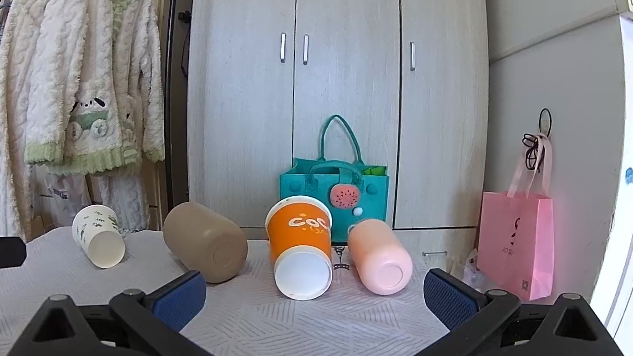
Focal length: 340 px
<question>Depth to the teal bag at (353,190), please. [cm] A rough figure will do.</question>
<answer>90 centimetres</answer>
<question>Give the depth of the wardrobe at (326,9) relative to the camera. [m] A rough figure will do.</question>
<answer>0.99 metres</answer>
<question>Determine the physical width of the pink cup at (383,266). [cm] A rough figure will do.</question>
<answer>5 centimetres</answer>
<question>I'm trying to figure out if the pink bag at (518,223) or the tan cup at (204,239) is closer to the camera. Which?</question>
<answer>The tan cup</answer>
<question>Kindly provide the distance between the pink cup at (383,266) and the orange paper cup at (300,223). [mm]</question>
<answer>106 millimetres</answer>
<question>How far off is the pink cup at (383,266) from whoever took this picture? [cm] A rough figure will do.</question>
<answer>35 centimetres</answer>
